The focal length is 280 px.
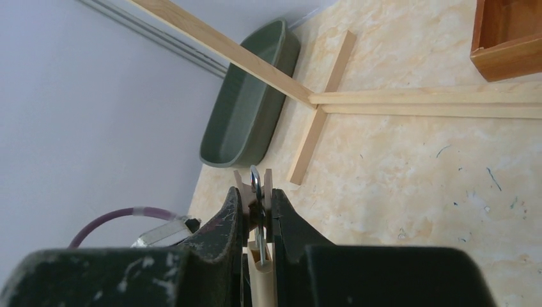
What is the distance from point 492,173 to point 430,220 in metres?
0.07

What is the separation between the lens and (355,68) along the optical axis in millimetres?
447

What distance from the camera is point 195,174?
88.7 cm

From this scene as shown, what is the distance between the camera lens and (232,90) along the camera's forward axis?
767 mm

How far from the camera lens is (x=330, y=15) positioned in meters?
0.56

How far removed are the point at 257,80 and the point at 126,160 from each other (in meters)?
0.43

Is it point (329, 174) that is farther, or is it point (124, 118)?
point (124, 118)

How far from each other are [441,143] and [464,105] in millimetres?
46

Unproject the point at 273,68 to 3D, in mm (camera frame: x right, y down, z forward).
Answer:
(4, -125, 398)

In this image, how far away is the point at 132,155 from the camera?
78.4 centimetres

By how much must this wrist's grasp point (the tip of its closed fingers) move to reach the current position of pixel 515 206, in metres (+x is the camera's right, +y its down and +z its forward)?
(0.210, 0.022, 0.081)

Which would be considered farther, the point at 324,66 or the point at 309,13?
the point at 309,13

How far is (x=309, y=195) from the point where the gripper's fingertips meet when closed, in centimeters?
29.3

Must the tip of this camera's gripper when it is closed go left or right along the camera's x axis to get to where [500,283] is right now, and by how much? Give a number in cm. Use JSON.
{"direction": "right", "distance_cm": 19.0}

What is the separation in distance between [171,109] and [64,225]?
0.42 meters

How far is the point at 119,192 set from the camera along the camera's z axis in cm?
76.1

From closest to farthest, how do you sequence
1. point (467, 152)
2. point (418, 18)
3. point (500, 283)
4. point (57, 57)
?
point (500, 283)
point (467, 152)
point (418, 18)
point (57, 57)

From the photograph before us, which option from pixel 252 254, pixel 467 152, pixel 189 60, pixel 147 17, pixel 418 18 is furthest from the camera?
pixel 189 60

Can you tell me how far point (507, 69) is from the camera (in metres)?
0.25

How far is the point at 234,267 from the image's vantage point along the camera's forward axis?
0.07 meters

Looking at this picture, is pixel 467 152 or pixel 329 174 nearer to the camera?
pixel 467 152

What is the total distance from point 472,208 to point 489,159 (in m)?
0.05

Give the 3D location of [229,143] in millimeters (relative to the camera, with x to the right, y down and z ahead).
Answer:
(-110, -31, 737)

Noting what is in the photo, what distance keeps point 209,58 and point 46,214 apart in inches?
24.60

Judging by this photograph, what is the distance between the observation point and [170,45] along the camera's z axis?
844 millimetres

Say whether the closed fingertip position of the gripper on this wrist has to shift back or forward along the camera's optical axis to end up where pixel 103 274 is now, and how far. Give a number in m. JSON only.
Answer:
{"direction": "back", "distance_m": 0.118}

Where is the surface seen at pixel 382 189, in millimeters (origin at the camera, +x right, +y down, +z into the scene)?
(135, 41, 334)
